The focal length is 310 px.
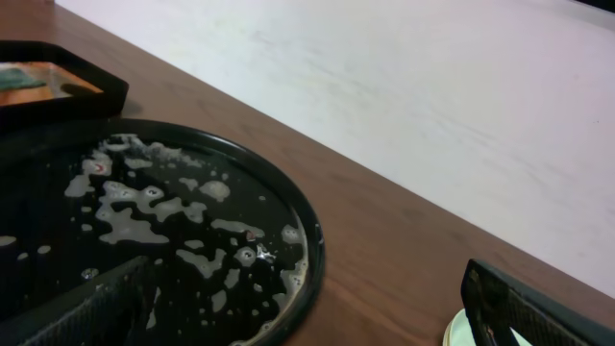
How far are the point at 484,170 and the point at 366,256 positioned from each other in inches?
11.86

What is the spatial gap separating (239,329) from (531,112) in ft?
1.73

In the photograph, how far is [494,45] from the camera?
19.12 inches

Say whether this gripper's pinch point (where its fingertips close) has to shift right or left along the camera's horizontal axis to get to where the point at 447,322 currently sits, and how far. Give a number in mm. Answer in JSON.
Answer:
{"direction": "right", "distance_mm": 161}

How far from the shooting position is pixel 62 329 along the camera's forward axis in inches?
2.56

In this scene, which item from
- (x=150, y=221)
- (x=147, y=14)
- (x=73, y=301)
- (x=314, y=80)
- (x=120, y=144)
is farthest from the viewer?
(x=147, y=14)

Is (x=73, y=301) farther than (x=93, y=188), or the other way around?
(x=93, y=188)

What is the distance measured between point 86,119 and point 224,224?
0.25m

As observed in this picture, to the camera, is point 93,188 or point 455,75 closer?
point 93,188

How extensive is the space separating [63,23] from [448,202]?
945 millimetres

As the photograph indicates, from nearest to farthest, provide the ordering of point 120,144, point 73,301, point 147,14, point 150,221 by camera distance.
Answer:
point 73,301 → point 150,221 → point 120,144 → point 147,14

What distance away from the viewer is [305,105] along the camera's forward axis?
2.106 ft

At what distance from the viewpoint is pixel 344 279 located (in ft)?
1.15

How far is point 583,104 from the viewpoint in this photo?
46.2 cm

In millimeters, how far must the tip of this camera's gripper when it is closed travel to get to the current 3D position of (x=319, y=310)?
232

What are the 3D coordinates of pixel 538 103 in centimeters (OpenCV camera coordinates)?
(36.7, -10.7, 48.4)

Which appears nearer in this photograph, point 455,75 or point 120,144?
point 120,144

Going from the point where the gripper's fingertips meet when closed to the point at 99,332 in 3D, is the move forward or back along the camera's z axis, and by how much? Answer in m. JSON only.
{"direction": "back", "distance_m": 0.020}

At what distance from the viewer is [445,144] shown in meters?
0.56

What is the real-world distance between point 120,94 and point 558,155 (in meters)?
0.68

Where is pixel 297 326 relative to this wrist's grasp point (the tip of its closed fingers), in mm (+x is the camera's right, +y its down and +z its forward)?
(-6, 102, 179)

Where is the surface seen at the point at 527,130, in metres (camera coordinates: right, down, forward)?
(0.361, -0.067, 0.501)

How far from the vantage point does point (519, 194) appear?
21.01 inches

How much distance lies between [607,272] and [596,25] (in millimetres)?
392

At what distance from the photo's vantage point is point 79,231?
0.909ft

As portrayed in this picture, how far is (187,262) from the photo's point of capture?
0.954 feet

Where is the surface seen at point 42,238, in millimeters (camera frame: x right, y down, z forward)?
(-220, 57, 259)
